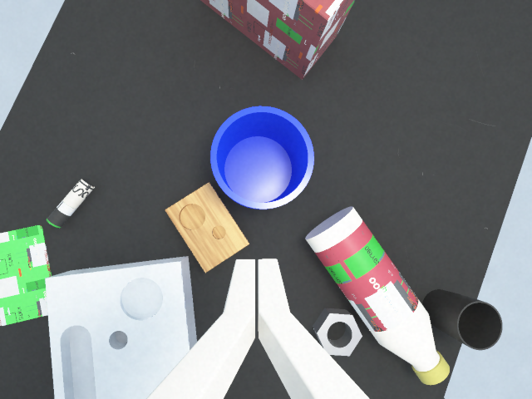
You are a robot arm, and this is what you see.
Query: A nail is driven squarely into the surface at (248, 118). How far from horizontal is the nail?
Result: 2 degrees
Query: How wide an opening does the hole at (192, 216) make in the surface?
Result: 25 mm
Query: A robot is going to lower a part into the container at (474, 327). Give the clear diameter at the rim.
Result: 39 mm
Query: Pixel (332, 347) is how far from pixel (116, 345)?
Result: 194 mm
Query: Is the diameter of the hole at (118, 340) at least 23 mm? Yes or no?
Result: no
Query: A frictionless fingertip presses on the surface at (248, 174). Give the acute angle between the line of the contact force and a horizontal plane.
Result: 90 degrees
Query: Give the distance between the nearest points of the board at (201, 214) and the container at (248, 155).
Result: 8 mm
